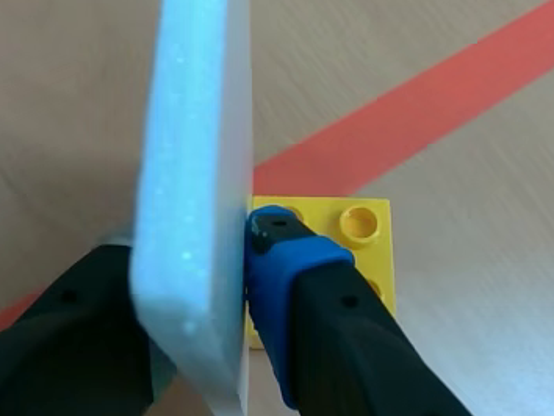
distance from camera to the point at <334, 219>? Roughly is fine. about 14 cm
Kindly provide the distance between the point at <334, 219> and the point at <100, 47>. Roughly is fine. about 9 cm
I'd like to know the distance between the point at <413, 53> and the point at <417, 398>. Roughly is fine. about 15 cm
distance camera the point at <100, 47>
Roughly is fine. about 18 cm
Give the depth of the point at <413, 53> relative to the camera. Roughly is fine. about 19 cm
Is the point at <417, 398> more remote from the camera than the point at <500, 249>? no
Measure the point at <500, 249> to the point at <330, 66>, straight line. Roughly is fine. about 7 cm
